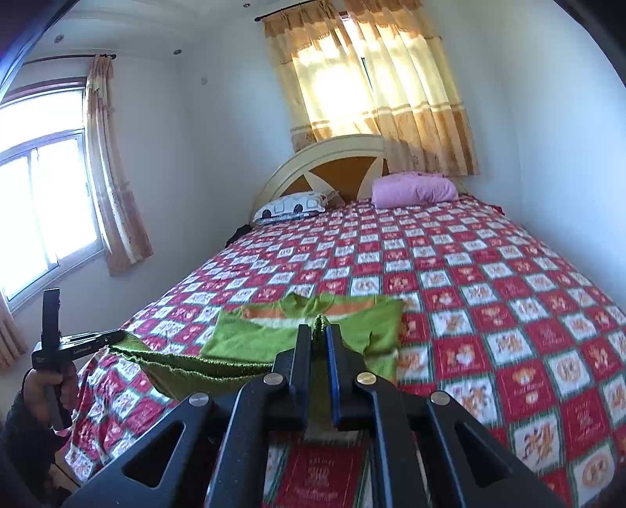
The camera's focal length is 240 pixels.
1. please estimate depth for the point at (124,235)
Its depth is about 4.0 ft.
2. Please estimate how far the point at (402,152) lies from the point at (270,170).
About 3.6 ft apart.
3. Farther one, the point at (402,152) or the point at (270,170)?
The point at (270,170), by depth.
